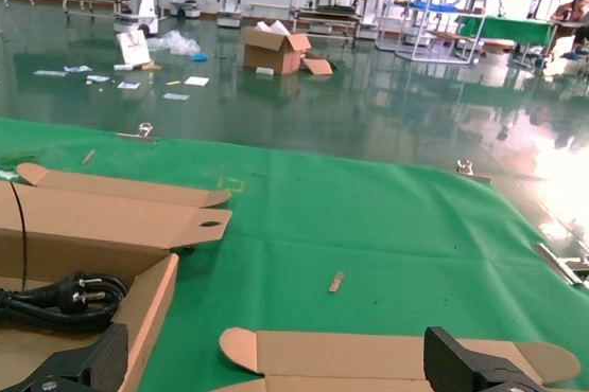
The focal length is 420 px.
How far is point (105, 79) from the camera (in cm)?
367.0
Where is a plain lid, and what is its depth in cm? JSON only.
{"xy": [66, 181], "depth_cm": 58.8}
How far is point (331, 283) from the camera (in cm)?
44.5
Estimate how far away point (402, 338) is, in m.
0.379
